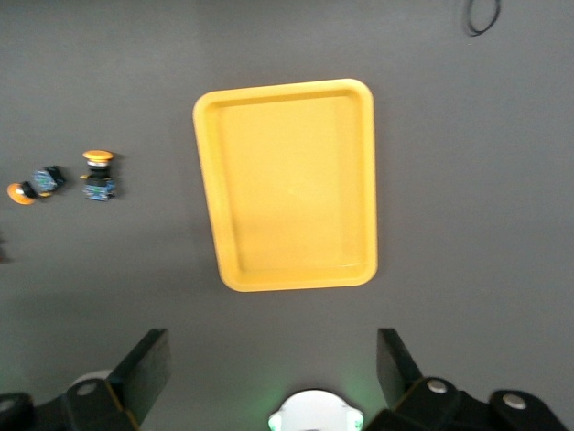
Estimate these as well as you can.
Question: Looking at this photo, is the spot at pixel x=404, y=319 farther from the camera than the spot at pixel x=161, y=69?
Answer: Yes

Question: Does the camera see the spot at pixel x=129, y=359 from a shorter distance than the spot at pixel x=290, y=136?
Answer: Yes

Question: The spot at pixel x=532, y=382 is how far from the camera, in inches?
Answer: 26.5 inches

Question: Range to the spot at pixel x=290, y=51, in inches?
Answer: 20.6 inches

Question: So how far away from us is the spot at pixel x=537, y=110 in this picture, in inches?
Answer: 20.7 inches

Question: Could you work out the distance between the spot at pixel x=404, y=319 and the spot at pixel x=537, y=110, in inches?
Answer: 16.0 inches

